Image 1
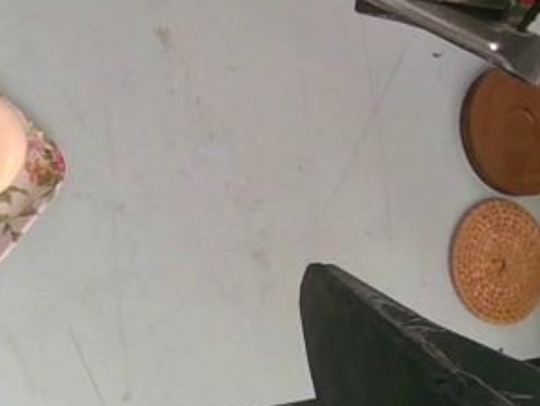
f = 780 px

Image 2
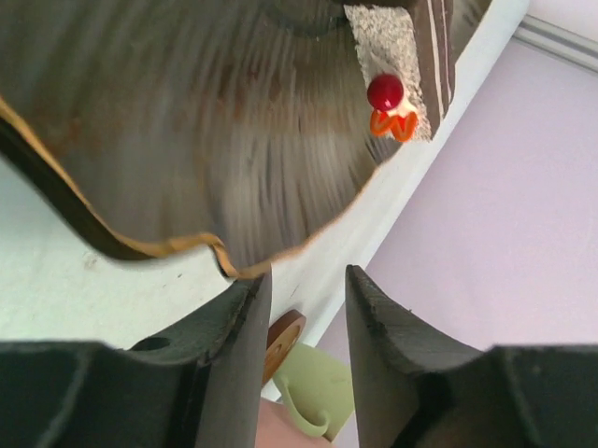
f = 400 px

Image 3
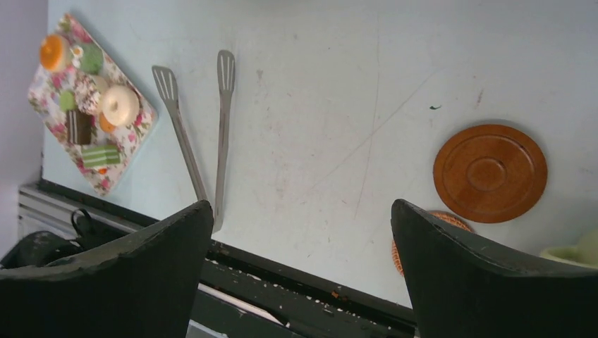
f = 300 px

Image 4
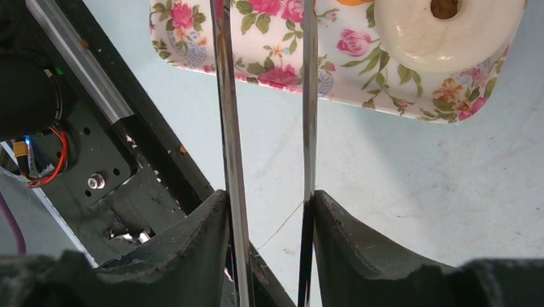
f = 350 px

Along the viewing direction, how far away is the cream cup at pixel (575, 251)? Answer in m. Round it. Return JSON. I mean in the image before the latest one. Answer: {"answer_m": 0.31}
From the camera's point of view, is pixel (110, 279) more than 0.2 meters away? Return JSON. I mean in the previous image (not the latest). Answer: {"answer": false}
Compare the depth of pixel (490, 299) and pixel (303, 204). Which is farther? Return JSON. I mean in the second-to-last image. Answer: {"answer": "pixel (303, 204)"}
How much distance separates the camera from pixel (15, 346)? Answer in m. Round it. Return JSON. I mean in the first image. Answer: {"answer_m": 0.48}
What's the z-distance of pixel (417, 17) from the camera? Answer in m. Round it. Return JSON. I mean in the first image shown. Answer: {"answer_m": 0.47}
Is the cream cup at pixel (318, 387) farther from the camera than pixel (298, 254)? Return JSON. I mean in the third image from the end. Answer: {"answer": true}
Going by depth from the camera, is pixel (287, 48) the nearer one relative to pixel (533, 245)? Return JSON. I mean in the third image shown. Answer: {"answer": false}
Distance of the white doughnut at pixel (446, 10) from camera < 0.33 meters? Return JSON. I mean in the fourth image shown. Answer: {"answer": true}
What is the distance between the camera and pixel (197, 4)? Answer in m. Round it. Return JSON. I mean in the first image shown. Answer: {"answer_m": 0.56}
